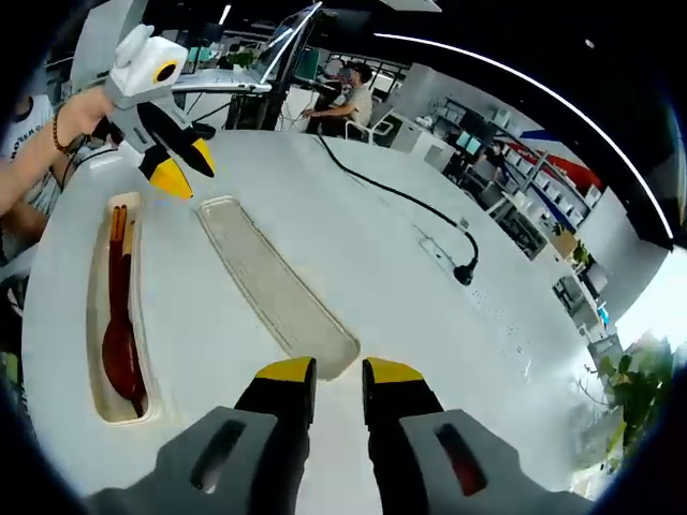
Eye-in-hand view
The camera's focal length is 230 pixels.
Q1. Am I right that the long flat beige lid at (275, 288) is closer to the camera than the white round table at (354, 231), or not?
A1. Yes

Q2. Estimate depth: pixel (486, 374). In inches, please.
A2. 8.3 in

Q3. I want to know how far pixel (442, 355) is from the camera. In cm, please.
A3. 21.3 cm

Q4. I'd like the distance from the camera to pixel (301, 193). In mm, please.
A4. 332 mm

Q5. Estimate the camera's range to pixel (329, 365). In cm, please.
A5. 16.7 cm

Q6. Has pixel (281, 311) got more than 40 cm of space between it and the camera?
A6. No

